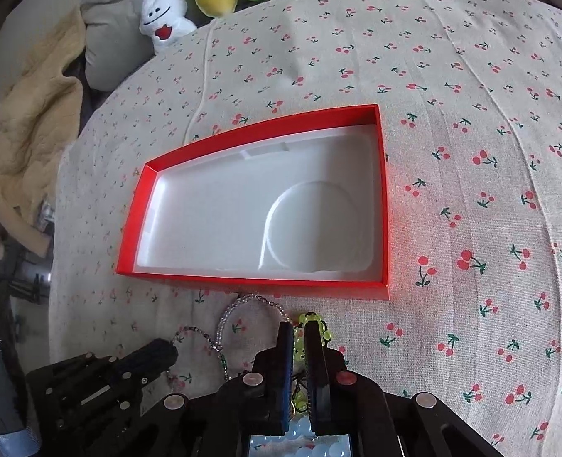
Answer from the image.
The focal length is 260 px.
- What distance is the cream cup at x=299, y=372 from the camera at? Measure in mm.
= Not visible
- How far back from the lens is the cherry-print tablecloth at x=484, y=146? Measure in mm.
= 129
